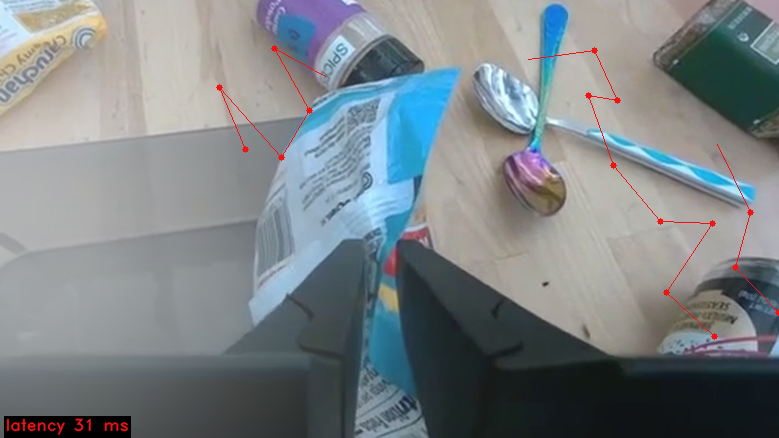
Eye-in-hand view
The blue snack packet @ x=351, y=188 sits 0.019 meters from the gripper's fingertips.
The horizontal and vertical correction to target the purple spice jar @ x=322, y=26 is 0.015 meters to the left and 0.042 meters up.
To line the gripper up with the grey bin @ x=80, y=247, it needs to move 0.133 meters to the left.
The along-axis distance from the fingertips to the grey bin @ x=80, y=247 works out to 0.107 meters.
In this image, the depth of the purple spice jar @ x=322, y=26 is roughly 0.251 meters.
